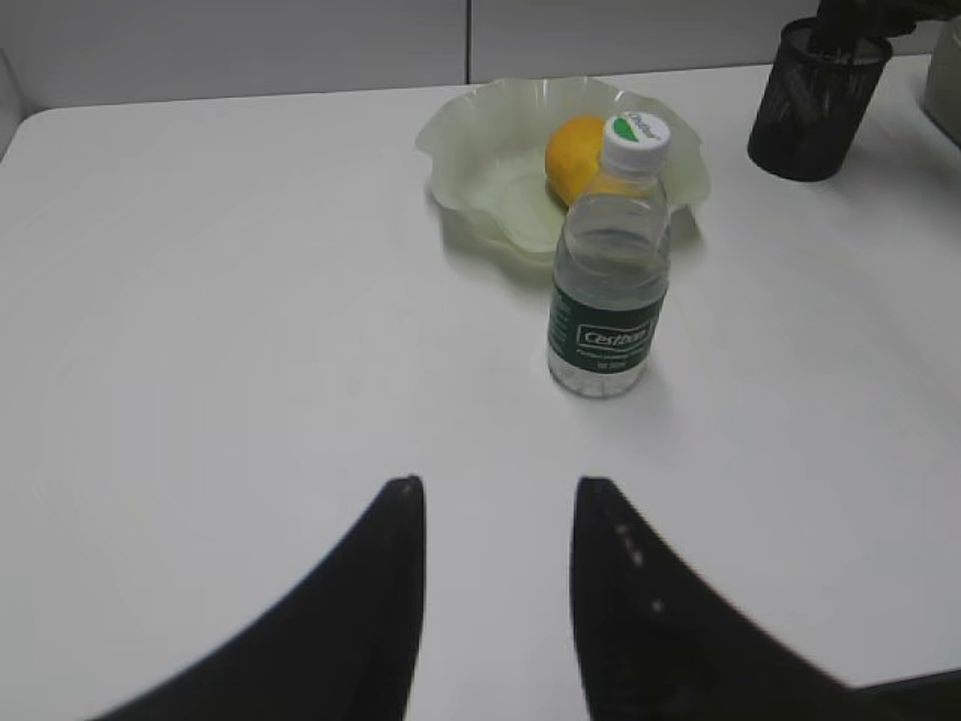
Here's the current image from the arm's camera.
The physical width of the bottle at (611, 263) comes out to 5.7 cm.
